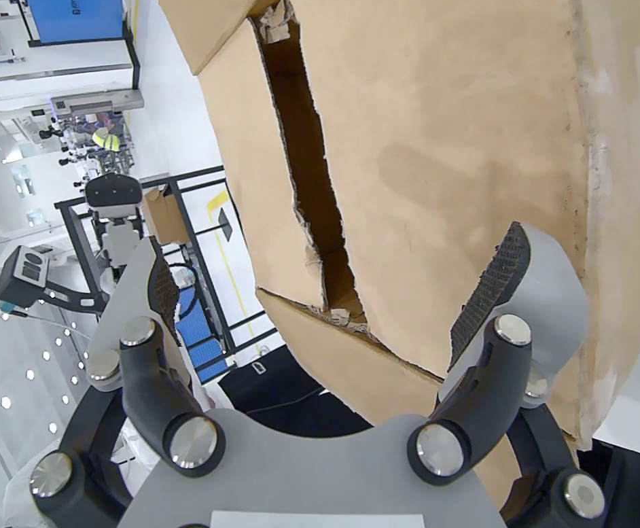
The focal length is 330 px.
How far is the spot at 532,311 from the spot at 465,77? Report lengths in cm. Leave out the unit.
8.4

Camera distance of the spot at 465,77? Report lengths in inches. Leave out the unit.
4.2

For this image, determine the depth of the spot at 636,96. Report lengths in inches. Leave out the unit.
4.1

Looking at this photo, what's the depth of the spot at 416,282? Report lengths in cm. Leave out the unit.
17.5

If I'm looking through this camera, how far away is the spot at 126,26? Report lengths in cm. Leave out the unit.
342.1

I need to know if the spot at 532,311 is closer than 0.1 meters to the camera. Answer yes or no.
yes

